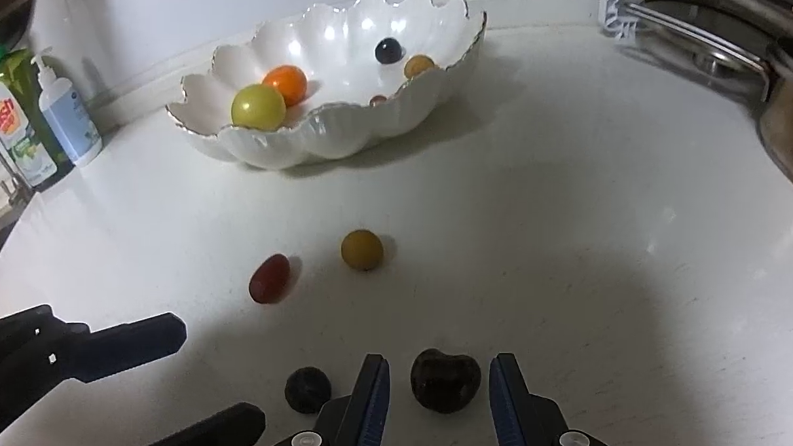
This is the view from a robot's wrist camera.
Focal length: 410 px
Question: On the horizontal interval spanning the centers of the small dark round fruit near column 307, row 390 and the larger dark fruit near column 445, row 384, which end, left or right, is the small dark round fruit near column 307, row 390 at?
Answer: left

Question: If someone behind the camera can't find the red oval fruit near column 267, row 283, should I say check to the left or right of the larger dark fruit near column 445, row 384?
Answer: left

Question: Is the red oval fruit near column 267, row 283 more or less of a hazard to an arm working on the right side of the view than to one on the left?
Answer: less

